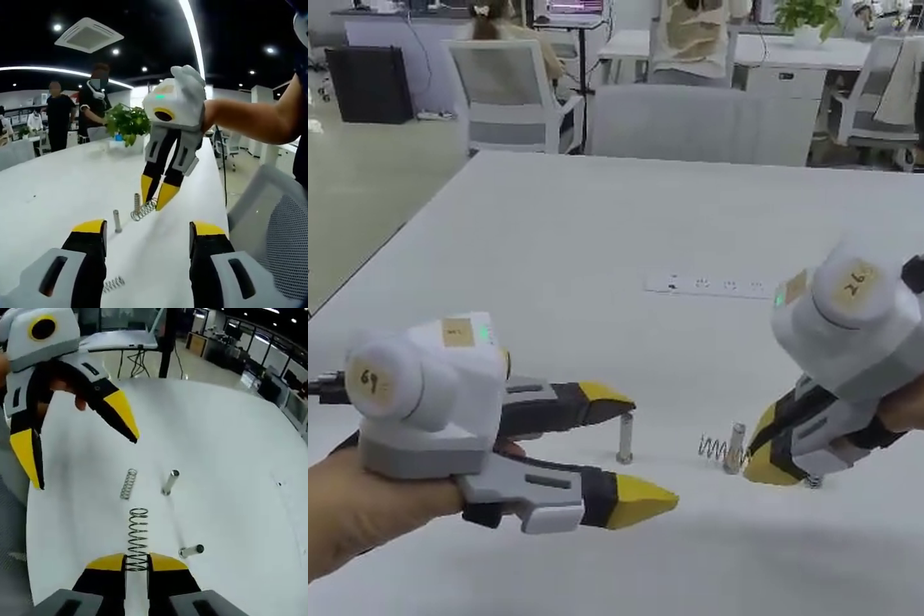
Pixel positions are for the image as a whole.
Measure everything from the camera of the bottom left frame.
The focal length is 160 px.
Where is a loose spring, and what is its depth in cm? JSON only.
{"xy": [128, 484], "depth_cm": 26.3}
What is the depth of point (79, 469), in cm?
27.8
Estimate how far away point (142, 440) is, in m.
0.321
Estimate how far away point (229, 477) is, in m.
0.289
